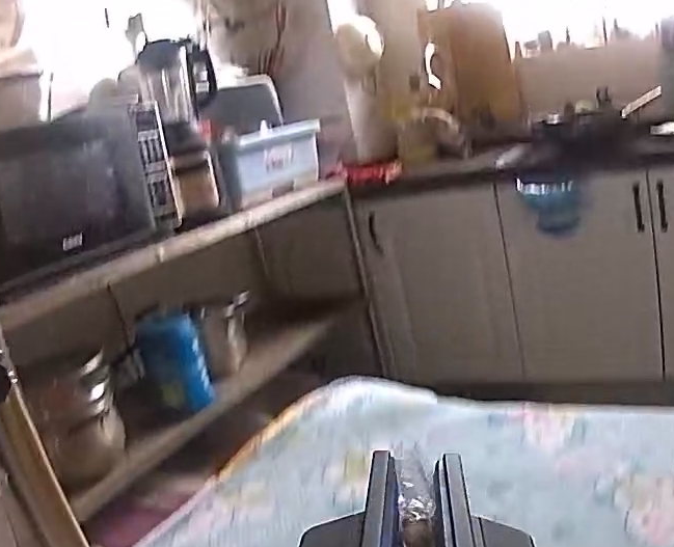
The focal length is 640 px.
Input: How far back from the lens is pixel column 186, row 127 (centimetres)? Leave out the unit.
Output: 137.5
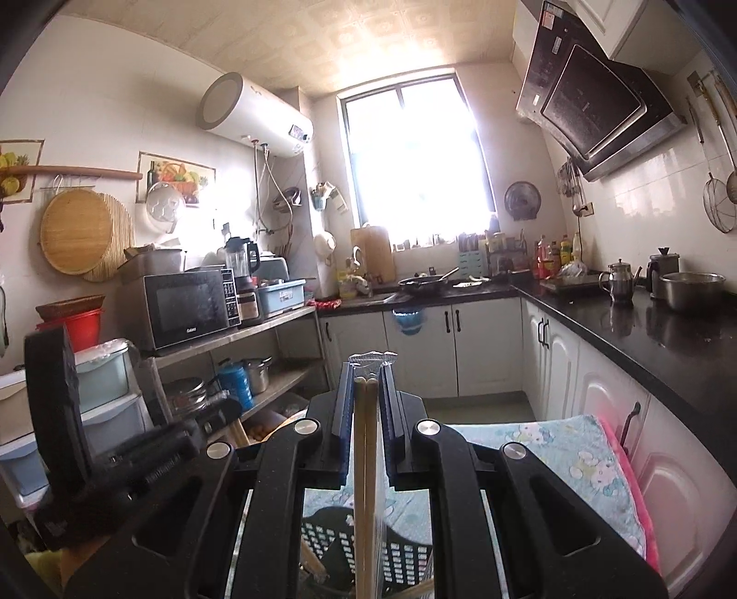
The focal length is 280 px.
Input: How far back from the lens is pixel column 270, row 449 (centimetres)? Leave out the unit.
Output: 6.6
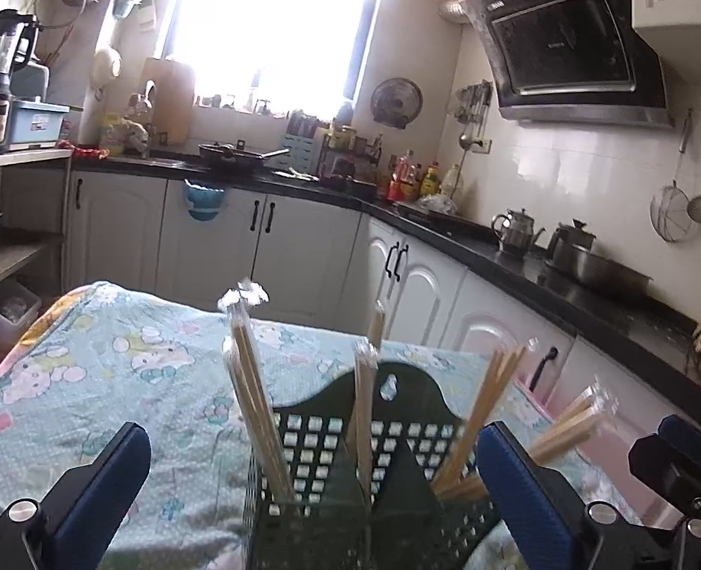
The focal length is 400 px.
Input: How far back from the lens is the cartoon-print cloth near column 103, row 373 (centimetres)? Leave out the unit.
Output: 40.1
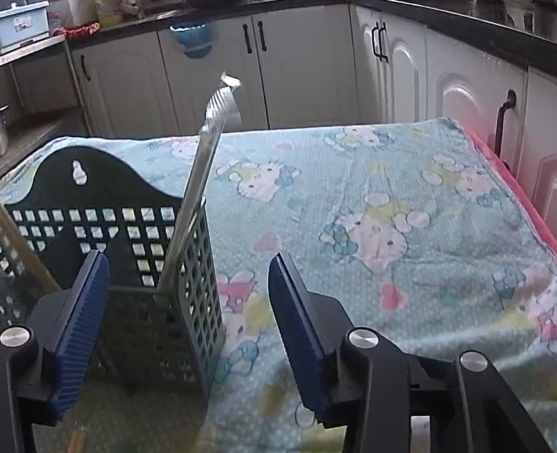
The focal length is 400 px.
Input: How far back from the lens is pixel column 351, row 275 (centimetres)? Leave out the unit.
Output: 34.5
